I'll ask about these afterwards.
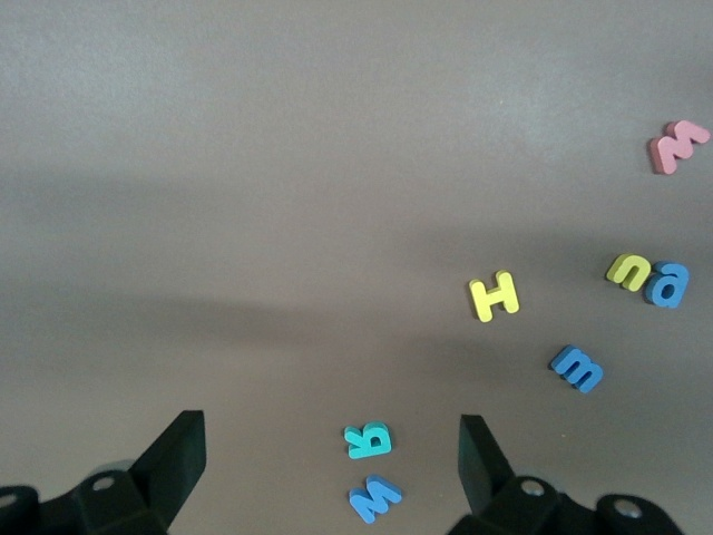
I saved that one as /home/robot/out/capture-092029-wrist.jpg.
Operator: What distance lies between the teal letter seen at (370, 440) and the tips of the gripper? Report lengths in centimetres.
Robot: 19.4
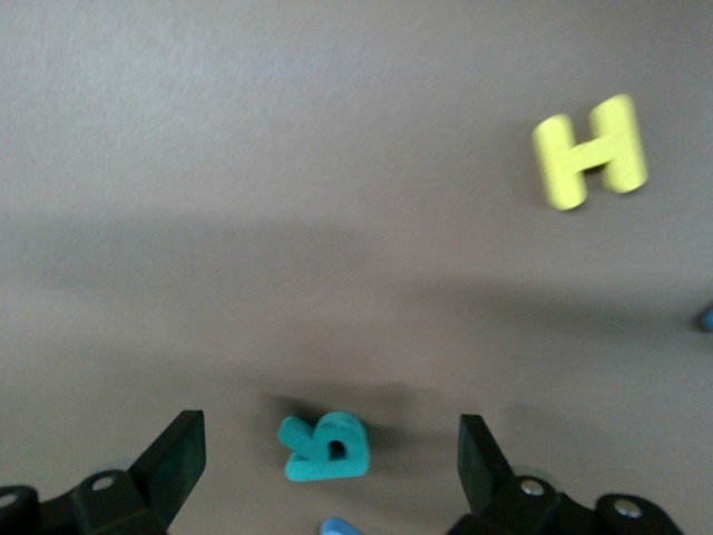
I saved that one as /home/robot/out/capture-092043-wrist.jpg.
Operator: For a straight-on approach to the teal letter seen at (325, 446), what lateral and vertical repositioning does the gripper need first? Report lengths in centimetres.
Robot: left 0.3, down 0.8
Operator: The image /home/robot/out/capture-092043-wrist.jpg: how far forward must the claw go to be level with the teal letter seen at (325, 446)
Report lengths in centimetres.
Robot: 0.7
